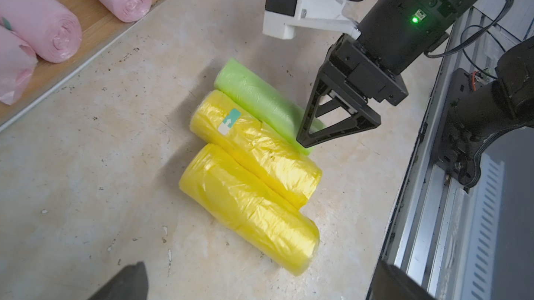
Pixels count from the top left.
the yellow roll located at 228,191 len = 12.9cm
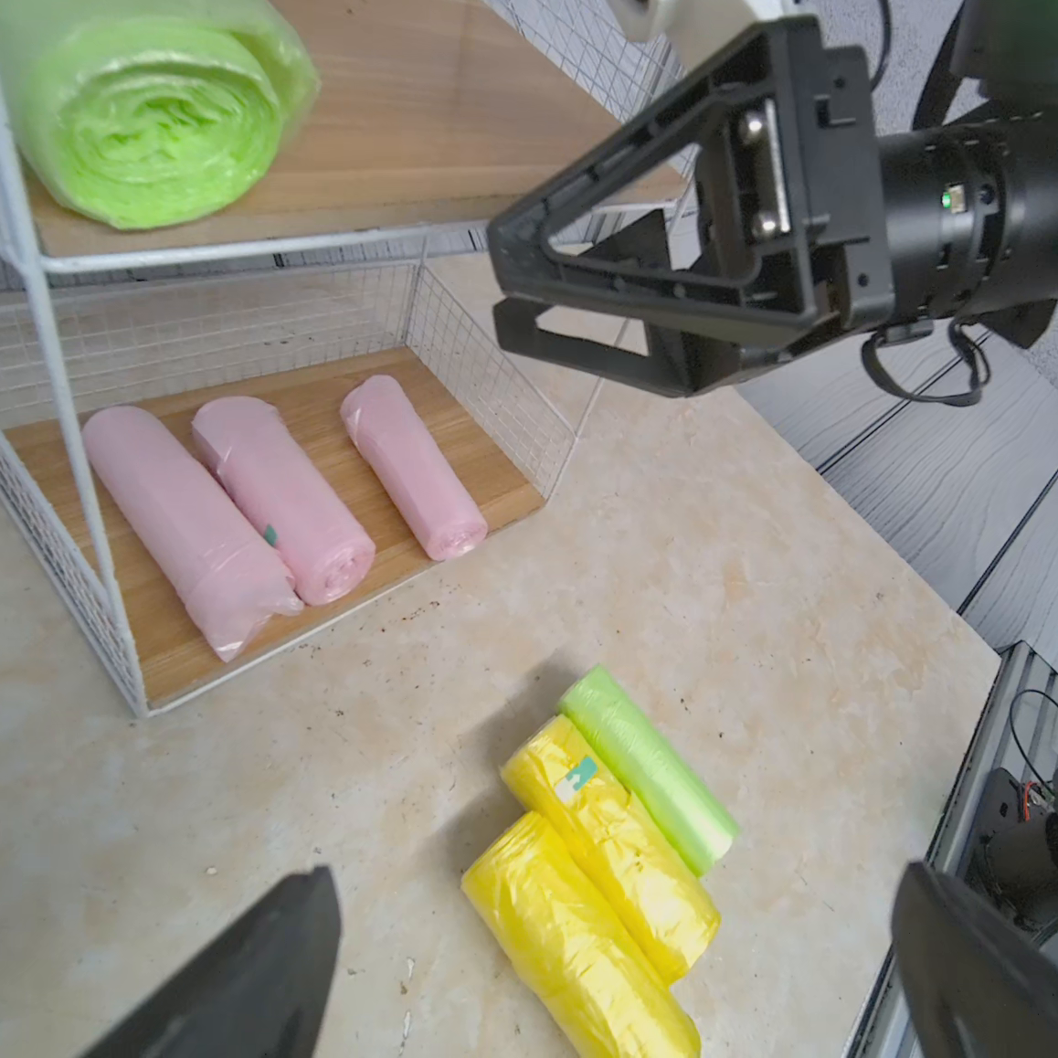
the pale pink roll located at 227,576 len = 14.4cm
